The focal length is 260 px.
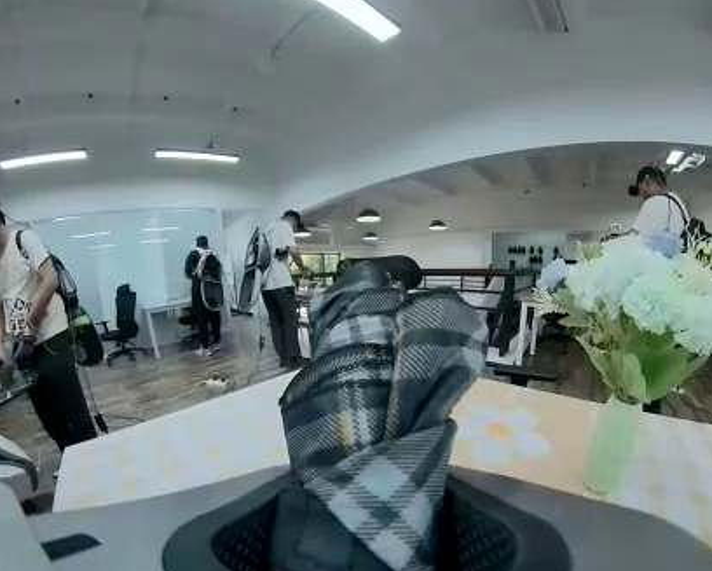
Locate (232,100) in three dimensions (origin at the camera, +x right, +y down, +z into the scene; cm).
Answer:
(-189.8, -296.2, 362.6)

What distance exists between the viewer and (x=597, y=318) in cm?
21.8

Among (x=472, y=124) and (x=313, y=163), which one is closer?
(x=472, y=124)

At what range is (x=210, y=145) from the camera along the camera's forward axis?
11.126 ft

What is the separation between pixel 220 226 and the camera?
492.3 cm

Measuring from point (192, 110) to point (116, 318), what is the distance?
136.73 inches

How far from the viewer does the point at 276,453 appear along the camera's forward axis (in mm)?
346

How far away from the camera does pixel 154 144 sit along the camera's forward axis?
12.489 feet

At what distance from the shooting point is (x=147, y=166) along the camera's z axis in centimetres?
384.1

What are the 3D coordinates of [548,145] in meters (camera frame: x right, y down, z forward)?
(1.797, -1.397, 2.088)

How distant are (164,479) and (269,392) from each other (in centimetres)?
30.6

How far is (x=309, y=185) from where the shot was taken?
15.372ft

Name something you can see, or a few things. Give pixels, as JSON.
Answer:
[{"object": "flowers", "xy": [639, 309]}, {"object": "umbrella", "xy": [377, 388]}]

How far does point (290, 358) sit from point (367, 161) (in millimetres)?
2889

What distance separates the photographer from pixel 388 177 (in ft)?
11.45

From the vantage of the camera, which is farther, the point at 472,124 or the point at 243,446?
the point at 472,124

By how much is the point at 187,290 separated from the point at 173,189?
1.86 m

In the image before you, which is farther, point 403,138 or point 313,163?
point 313,163
